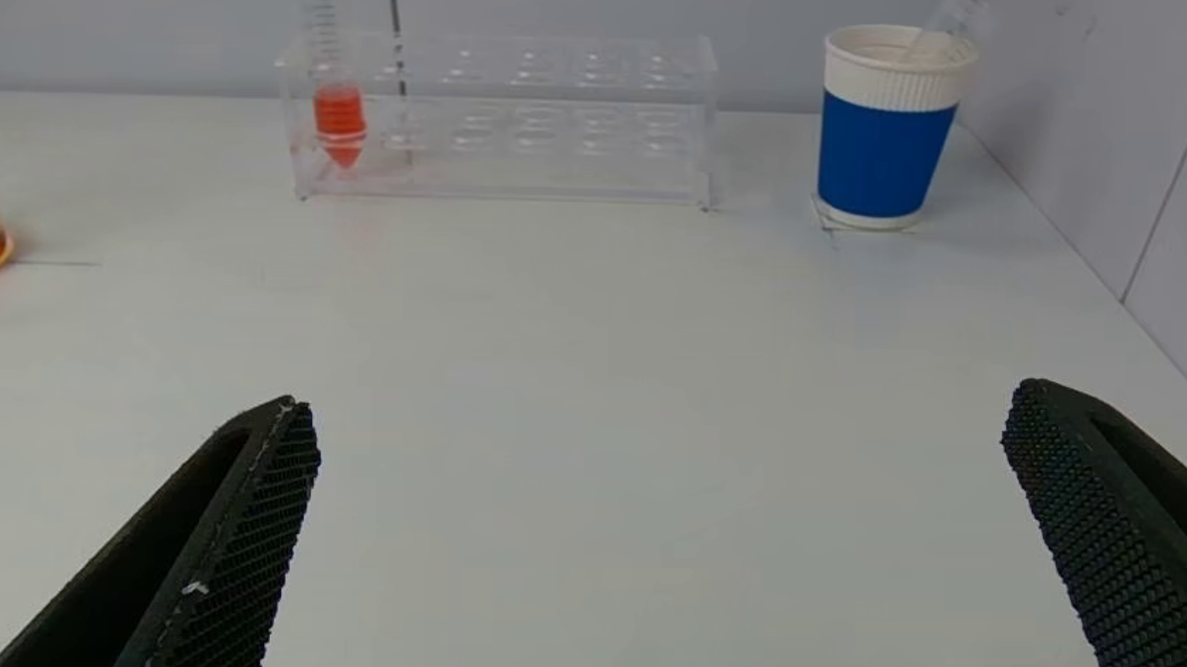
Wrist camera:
From one end to the other, the cup seen at column 895, row 88 is roughly 10.9 centimeters.
Edge to edge, the cup seen at column 895, row 88 spans 6.2 centimeters.
In camera coordinates, the cup seen at column 895, row 88 has a depth of 45.1 centimeters.
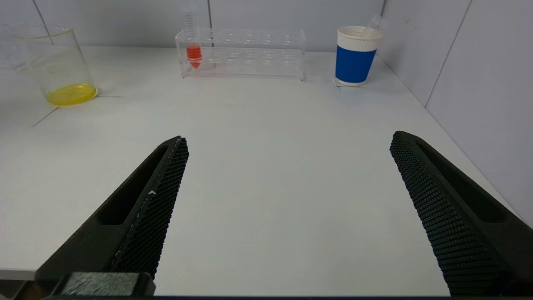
In camera coordinates, the cup seen at column 356, row 45 has a depth of 45.1 centimeters.
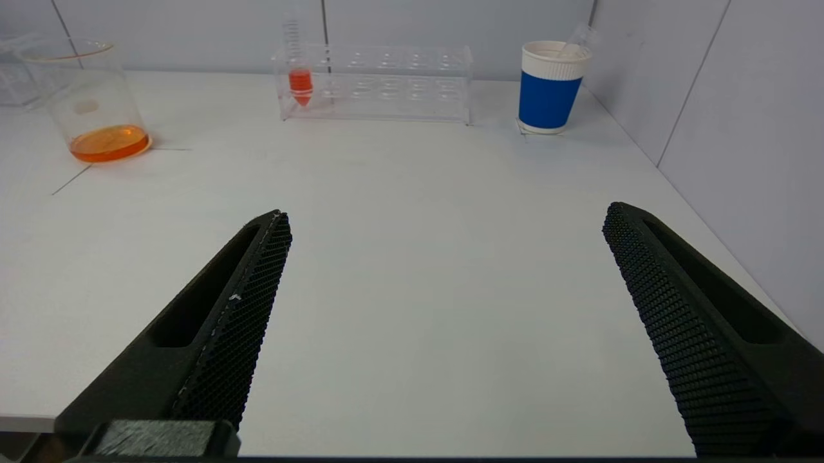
In camera coordinates, the cup seen at column 550, row 71 has a depth of 45.2 centimeters.
